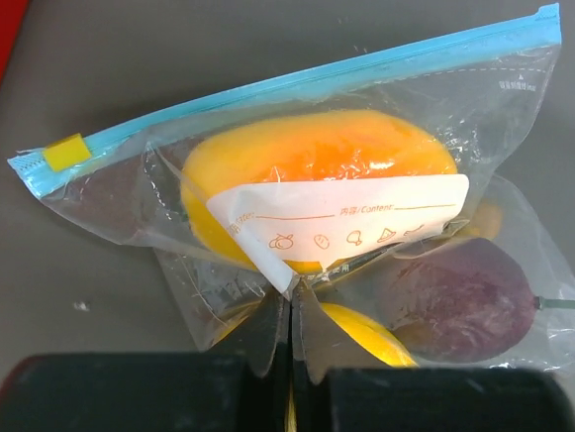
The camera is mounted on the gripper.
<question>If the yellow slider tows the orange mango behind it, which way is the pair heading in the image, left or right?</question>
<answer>left</answer>
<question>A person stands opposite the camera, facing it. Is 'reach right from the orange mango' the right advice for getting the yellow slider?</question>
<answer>yes</answer>
